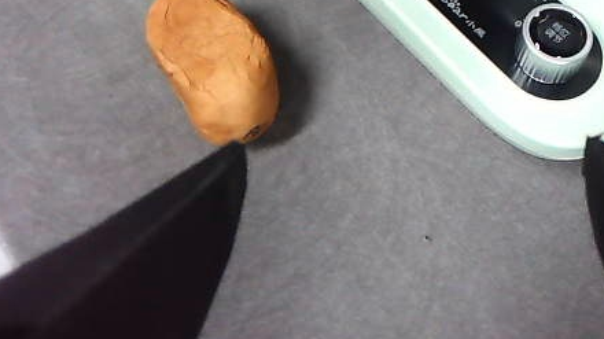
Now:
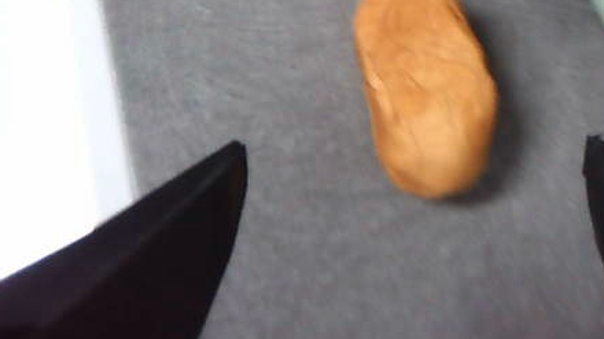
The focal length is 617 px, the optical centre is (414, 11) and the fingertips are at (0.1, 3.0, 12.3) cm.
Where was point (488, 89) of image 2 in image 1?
[258, 44]
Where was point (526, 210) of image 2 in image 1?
[323, 129]
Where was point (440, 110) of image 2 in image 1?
[225, 68]
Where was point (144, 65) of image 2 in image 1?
out of view
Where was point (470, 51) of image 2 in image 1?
[238, 23]
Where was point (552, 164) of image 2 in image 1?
[335, 91]
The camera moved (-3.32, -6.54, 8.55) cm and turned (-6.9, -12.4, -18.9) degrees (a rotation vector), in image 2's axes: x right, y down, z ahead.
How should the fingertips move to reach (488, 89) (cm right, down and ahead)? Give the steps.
Match in image 1: (258, 44)
Lens distortion: small
Corrected for the turn = (258, 44) rotated by (6.9, 12.4, 18.9) degrees = (402, -59)
Shift in y = -59 − 89 = -148 px
Pixels from centre = -59 − 11 = -70 px
Depth = (focal length × move down − pixels from centre × move ahead) / shift = (617 × (-6.54) − (-70) × 8.55) / (-148) = (-4035.18 − (-598.5)) / (-148) = -3436.68 / (-148) = 23.2 cm
Right of the camera = (x − centre x) × depth / focal length = (488 − 414) × 23.2 / 617 = 2.8 cm
Down from the camera = (y − centre y) × depth / focal length = (89 − 11) × 23.2 / 617 = 2.9 cm
From the fingertips = (right, down, depth) − fingertips = (2.8, 2.9, 23.2) − (0.1, 3.0, 12.3) = (2.7, -0.1, 10.9) cm
Would closing now pinch that exact spot? no
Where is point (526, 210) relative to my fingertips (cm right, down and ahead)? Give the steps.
Match in image 1: (323, 129)
Lens distortion: small
Corrected for the turn = (323, 129) rotated by (6.9, 12.4, 18.9) degrees = (435, 40)
Shift in y = 40 − 210 = -170 px
Pixels from centre = 40 − 11 = 29 px
Depth = (focal length × move down − pixels from centre × move ahead) / shift = (617 × (-6.54) − 29 × 8.55) / (-170) = (-4035.18 − 247.95) / (-170) = -4283.13 / (-170) = 25.2 cm
Right of the camera = (x − centre x) × depth / focal length = (526 − 414) × 25.2 / 617 = 4.6 cm
Down from the camera = (y − centre y) × depth / focal length = (210 − 11) × 25.2 / 617 = 8.1 cm
From the fingertips = (right, down, depth) − fingertips = (4.6, 8.1, 25.2) − (0.1, 3.0, 12.3) = (4.5, 5.1, 12.9) cm
Would closing now pinch that exact spot? no
